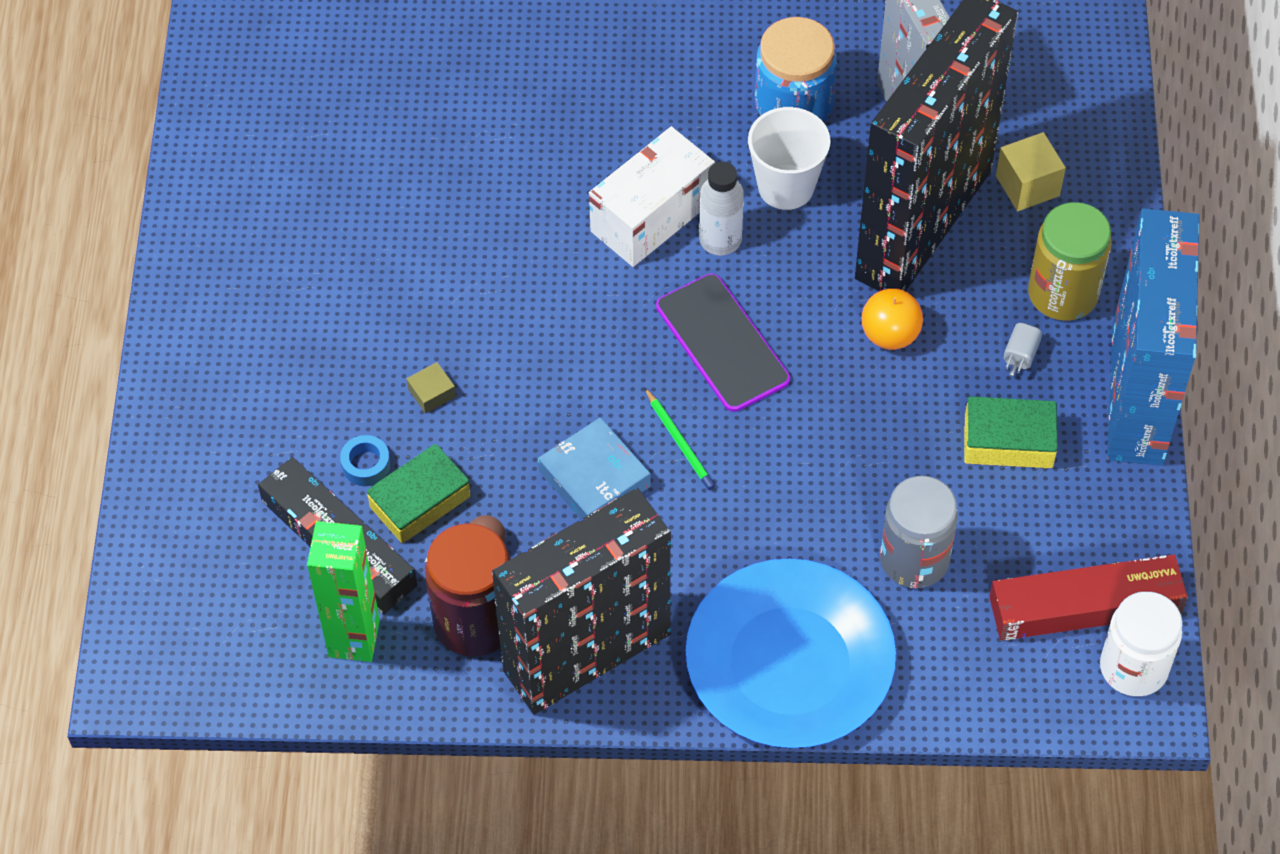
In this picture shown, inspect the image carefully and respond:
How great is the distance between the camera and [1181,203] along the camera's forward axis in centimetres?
381.9

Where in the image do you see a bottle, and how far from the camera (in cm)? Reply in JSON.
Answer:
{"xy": [721, 210], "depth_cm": 292.6}

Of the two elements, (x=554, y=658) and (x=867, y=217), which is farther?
(x=867, y=217)

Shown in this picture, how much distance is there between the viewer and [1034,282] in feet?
9.606

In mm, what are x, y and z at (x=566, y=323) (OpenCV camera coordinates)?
(-77, -109, 2953)

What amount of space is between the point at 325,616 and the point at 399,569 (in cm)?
11.4

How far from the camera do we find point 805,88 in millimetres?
3007

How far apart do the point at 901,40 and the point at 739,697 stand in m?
0.741

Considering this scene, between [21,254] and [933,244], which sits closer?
[933,244]

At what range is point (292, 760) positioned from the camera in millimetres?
3544

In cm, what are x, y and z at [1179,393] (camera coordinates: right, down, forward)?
(52.6, -3.3, 273.9)

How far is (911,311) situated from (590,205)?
1.178ft

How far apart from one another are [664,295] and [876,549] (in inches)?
14.46

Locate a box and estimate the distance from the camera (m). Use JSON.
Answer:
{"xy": [343, 591], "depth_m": 2.627}

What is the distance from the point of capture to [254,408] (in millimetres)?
2903

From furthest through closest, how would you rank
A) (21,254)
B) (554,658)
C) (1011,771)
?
(21,254), (1011,771), (554,658)

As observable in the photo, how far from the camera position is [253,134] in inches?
121.38

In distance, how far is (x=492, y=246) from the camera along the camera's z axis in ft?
9.857

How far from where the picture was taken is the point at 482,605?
2.661 meters
